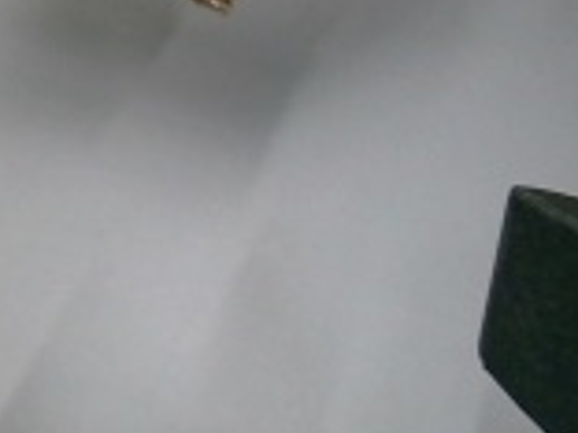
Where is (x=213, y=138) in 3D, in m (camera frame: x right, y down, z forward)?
(-0.017, -0.017, 0.178)

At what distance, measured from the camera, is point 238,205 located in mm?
168

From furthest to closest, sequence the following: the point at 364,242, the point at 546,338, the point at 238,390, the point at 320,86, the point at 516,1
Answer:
the point at 516,1
the point at 320,86
the point at 364,242
the point at 238,390
the point at 546,338

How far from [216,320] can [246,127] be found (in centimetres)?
5.0

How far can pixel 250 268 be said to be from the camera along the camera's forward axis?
16.0 centimetres

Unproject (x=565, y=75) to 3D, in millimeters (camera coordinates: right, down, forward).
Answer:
(63, -33, 209)

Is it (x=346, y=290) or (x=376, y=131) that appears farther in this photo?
(x=376, y=131)

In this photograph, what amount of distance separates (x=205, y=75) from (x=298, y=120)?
0.96 inches

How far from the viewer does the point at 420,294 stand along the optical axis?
16.3 centimetres

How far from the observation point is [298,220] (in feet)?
0.554

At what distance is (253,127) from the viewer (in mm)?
182

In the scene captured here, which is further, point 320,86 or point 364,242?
point 320,86

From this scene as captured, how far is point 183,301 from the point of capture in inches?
5.99

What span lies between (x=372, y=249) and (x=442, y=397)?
0.033 metres

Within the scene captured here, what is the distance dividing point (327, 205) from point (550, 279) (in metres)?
0.075

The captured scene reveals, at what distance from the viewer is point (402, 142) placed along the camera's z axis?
187 millimetres

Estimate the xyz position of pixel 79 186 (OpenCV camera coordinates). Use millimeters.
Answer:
(-44, -6, 164)

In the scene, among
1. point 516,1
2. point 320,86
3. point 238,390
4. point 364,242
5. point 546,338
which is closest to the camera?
point 546,338

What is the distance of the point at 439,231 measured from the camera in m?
0.174

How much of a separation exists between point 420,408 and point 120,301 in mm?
57

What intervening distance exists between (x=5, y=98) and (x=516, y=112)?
0.117 metres

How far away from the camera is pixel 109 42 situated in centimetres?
19.1

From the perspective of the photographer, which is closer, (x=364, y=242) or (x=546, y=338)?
(x=546, y=338)
